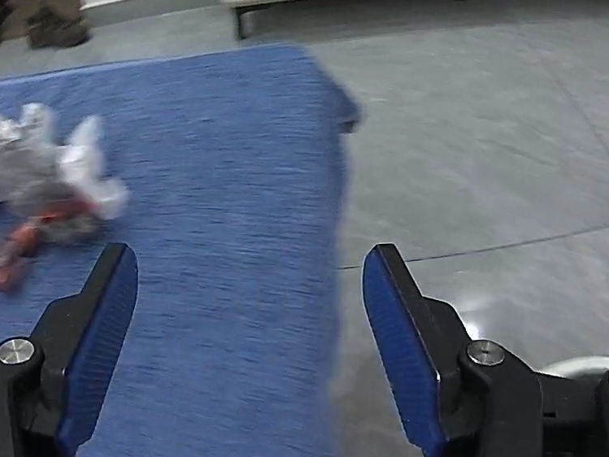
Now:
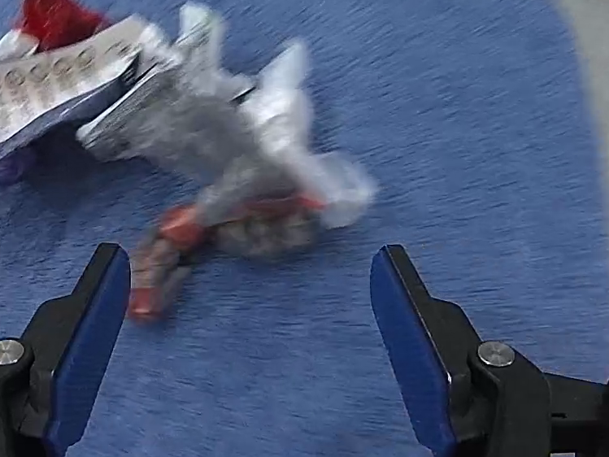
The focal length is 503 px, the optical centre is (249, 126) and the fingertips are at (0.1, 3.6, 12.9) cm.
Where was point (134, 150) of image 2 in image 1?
out of view
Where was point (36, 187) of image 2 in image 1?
out of view
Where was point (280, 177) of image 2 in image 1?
[78, 198]
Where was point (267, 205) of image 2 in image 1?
[68, 211]
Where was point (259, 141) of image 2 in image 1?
[64, 178]
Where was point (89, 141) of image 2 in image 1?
out of view
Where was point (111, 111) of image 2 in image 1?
out of view
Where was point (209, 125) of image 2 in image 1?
[41, 173]
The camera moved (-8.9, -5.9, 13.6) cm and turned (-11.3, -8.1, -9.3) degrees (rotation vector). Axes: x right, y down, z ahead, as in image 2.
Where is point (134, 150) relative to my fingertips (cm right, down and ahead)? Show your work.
Same point in image 1: out of view, so can't triangulate
Estimated depth ≈ 24.2 cm
Right of the camera = (x - centre x) × depth / focal length = (134 - 249) × 24.2 / 503 = -5.5 cm
Down from the camera = (y - centre y) × depth / focal length = (150 - 126) × 24.2 / 503 = 1.2 cm
From the fingertips = (right, down, depth) - fingertips = (-5.5, 1.2, 24.2) - (0.1, 3.6, 12.9) = (-5.6, -2.4, 11.3) cm
Between the fingers? no
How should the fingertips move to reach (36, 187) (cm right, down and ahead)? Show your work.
Same point in image 1: out of view, so can't triangulate
Estimated depth ≈ 26.8 cm
Right of the camera ≈ -12.2 cm
Down from the camera ≈ 3.5 cm
From the fingertips = (right, down, depth) - fingertips = (-12.2, 3.5, 26.8) - (0.1, 3.6, 12.9) = (-12.3, -0.1, 13.9) cm
Between the fingers? no
